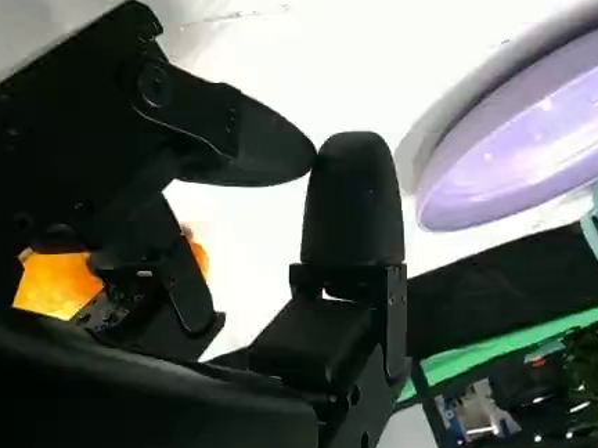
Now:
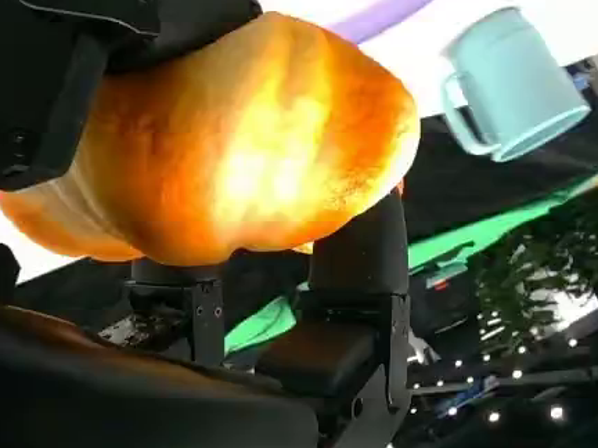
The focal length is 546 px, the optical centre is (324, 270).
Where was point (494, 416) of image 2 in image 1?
out of view
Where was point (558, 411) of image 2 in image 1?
out of view
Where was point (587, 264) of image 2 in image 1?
out of view
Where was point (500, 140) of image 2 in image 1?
out of view
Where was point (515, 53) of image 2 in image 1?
out of view
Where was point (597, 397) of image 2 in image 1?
out of view
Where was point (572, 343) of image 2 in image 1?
out of view
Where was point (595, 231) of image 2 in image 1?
out of view
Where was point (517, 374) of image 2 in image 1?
out of view
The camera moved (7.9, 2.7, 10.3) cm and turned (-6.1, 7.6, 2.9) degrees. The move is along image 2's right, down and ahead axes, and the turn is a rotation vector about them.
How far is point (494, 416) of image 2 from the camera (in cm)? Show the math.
In image 1: out of view, so can't triangulate
Depth: about 531.6 cm
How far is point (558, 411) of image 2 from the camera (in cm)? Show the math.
In image 1: out of view, so can't triangulate
Depth: about 494.3 cm
